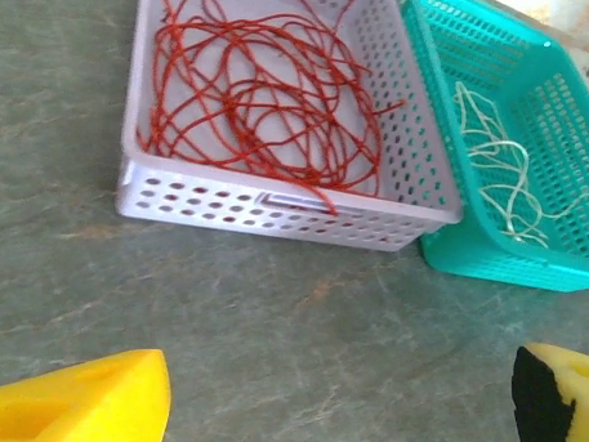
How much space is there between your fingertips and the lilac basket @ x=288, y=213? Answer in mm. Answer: That's about 268 millimeters.
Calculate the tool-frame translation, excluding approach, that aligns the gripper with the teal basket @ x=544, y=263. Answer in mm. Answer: Aligning the claw with the teal basket @ x=544, y=263 in the gripper's frame takes 155 millimeters to the right and 145 millimeters down.
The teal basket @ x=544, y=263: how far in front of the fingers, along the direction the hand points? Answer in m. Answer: Something like 0.248 meters.
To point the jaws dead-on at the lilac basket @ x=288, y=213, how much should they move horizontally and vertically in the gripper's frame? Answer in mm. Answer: Move the gripper 36 millimeters to the left and 102 millimeters down.
